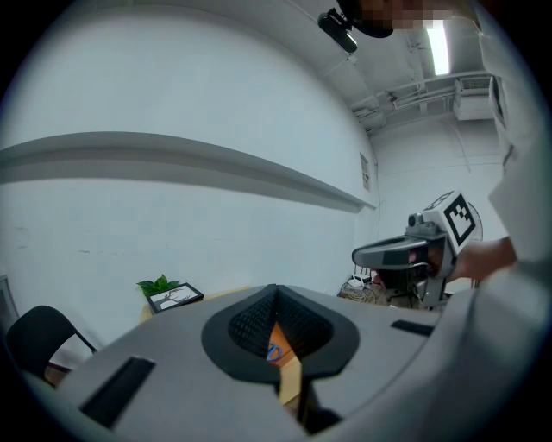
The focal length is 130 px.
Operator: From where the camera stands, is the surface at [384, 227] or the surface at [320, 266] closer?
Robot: the surface at [320, 266]
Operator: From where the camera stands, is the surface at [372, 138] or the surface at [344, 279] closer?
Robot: the surface at [344, 279]
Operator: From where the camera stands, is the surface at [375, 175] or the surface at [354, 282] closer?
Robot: the surface at [354, 282]
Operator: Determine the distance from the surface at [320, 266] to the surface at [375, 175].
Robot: about 2.46 meters
